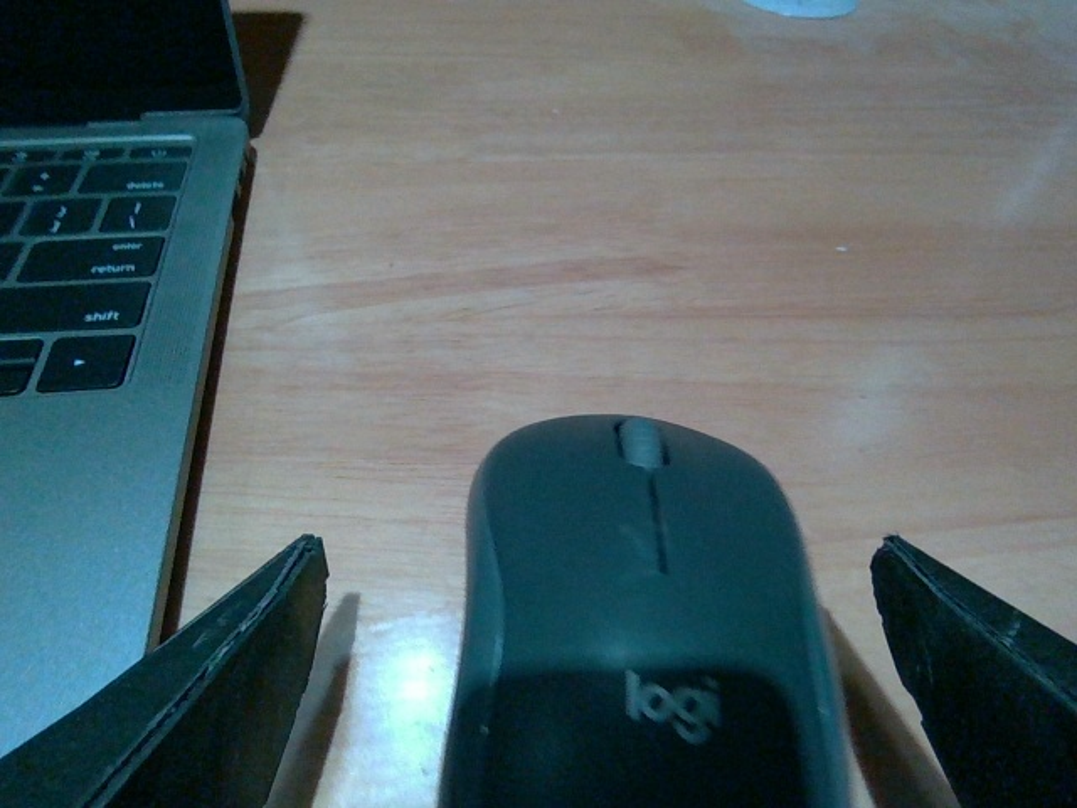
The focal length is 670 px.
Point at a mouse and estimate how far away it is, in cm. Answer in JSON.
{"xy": [648, 660], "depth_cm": 8.1}
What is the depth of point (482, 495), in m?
0.109
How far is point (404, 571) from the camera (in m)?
0.131
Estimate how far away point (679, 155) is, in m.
0.237
